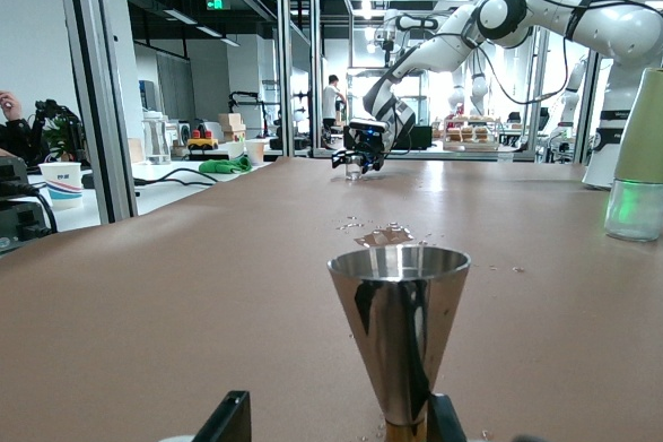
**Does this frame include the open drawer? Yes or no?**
no

